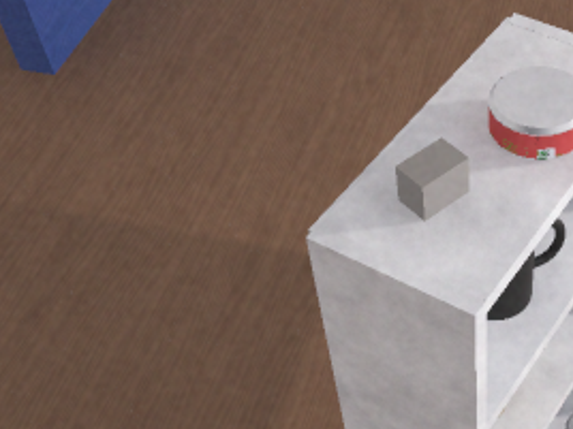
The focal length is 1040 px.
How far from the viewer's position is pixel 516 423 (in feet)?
3.449

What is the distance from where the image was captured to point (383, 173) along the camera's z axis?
84.7 cm

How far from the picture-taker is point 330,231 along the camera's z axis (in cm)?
81.1

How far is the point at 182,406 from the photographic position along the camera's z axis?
2.221 m

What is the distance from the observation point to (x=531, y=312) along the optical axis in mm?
937
